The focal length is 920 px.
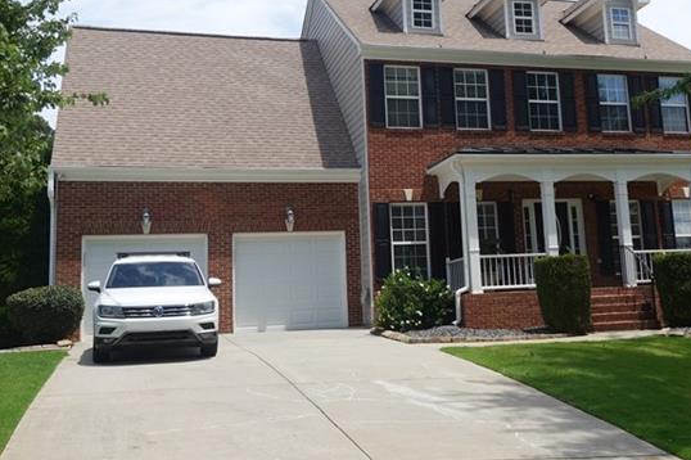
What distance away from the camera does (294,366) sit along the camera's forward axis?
14.2 m

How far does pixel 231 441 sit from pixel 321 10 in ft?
61.8

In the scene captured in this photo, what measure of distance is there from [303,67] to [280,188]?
527 cm

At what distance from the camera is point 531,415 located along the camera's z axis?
33.9 feet

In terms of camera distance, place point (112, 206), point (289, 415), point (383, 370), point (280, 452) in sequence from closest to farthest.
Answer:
1. point (280, 452)
2. point (289, 415)
3. point (383, 370)
4. point (112, 206)

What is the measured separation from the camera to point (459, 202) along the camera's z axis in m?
22.1

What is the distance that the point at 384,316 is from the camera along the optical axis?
789 inches

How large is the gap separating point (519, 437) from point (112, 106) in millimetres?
15920

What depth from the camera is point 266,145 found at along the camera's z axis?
2249 centimetres

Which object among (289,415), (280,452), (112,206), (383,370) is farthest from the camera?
(112,206)

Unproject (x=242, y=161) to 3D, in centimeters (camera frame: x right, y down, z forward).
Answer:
(-238, -162, 2185)

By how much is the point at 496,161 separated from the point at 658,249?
5.57 metres

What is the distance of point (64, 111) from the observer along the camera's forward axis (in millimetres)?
22349

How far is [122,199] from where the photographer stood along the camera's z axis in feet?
68.6

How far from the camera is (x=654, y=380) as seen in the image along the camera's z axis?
12431mm

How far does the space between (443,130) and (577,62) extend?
164 inches

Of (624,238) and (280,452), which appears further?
(624,238)

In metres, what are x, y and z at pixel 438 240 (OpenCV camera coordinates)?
(2.23, 0.26, 21.97)

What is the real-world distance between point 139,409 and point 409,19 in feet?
49.5

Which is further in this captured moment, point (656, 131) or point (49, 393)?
point (656, 131)

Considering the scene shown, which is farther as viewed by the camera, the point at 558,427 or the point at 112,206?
the point at 112,206

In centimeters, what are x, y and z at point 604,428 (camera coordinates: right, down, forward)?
(276, 211, 980)

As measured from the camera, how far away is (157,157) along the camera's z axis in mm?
21313
